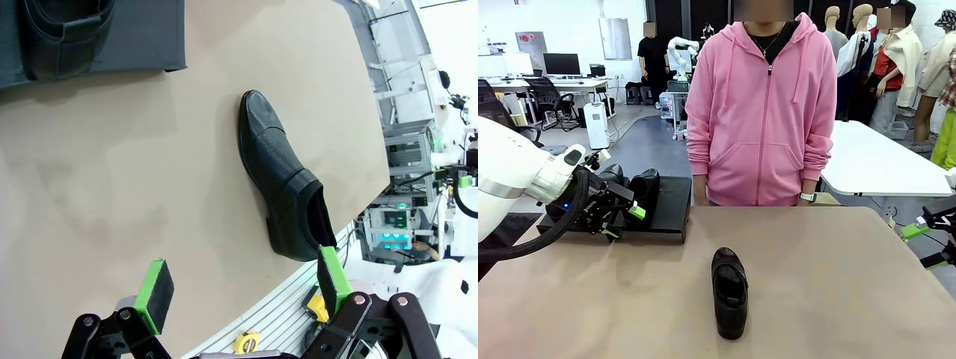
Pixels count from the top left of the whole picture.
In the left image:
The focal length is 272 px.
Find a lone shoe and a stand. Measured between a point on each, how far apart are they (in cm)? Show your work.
Lone shoe: pixel (288, 187), depth ≈ 36.5 cm
Stand: pixel (149, 38), depth ≈ 24.2 cm
Difference across the image ≈ 22.2 cm
Depth difference = 36.5 - 24.2 = 12.3 cm
Distance = sqrt(difference across the image^2 + depth difference^2) = sqrt(22.2^2 + 12.3^2) = 25.4 cm
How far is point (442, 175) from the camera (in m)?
0.53
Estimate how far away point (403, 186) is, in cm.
236.6
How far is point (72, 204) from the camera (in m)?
0.25
